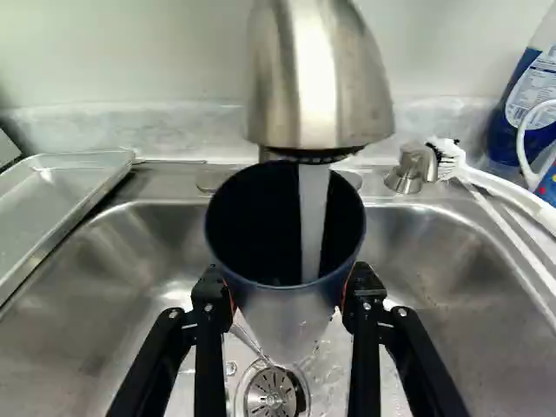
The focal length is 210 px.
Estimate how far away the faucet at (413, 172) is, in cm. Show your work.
True size ≈ 6.7 cm
Endpoints: (404, 192), (427, 146)
Apparent size = √((427 − 404)² + (192 − 146)²) = 51 px
Distance from the camera = focal length × true size ÷ apparent size = 210 × 6.7 ÷ 51 = 27.6 cm
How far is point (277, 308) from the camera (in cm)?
9.6
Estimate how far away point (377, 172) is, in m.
0.345
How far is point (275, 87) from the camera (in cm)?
6.3
